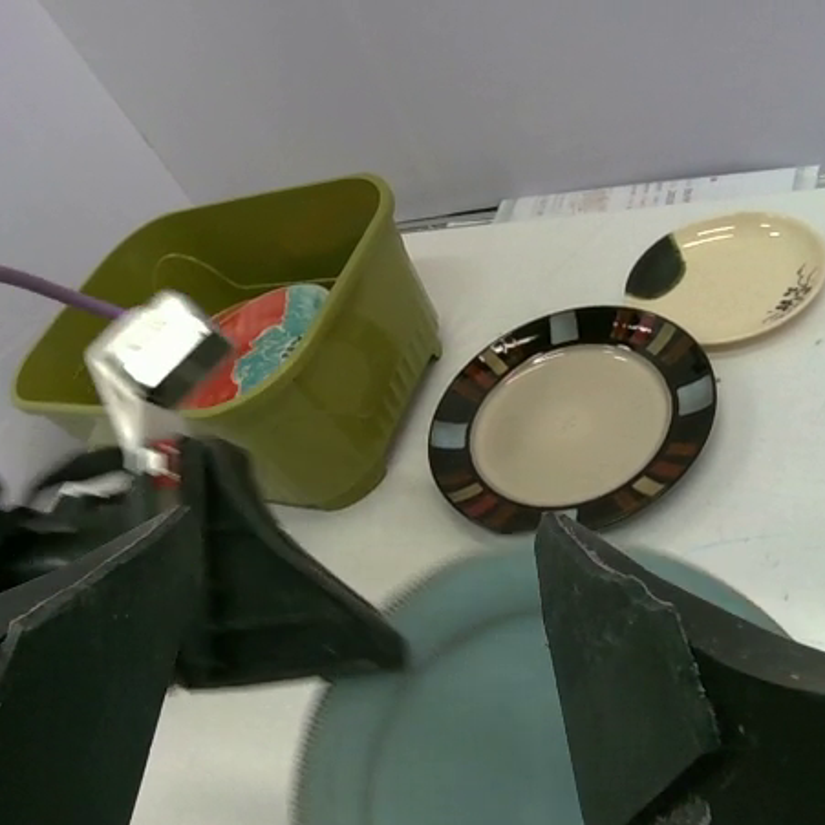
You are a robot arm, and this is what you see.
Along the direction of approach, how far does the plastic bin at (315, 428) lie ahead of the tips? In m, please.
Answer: Around 0.277m.
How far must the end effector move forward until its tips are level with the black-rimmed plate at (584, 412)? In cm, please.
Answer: Around 29.6cm.
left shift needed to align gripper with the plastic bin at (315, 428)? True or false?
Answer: True.
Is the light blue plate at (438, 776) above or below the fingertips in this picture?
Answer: Below.
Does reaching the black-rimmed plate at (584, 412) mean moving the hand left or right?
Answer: Right.
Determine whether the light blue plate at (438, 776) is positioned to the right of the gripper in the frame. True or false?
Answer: True.
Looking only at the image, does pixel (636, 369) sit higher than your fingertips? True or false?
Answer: True.
